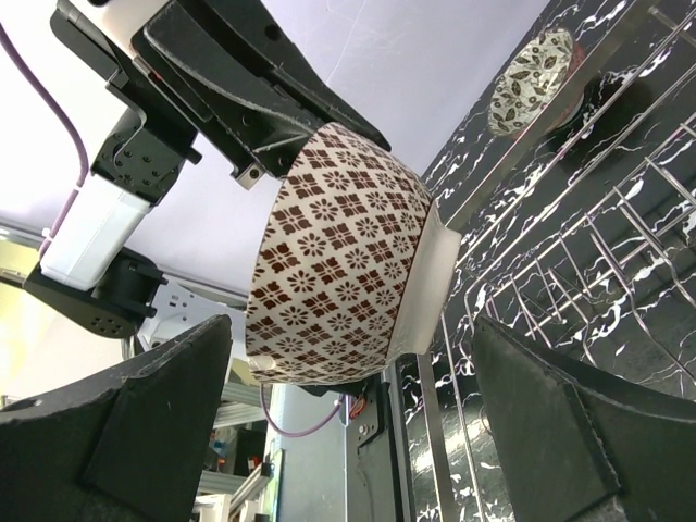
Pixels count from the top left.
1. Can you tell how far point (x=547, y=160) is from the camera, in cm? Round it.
It's roughly 46 cm from the lens.
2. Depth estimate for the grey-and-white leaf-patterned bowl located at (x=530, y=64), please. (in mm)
It's 475 mm away.
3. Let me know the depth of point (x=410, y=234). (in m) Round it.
0.11 m or so.
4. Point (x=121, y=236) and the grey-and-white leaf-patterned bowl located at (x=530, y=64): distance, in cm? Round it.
47 cm
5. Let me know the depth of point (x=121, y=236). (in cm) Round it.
About 40 cm.
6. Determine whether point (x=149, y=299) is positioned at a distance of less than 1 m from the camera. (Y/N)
Y
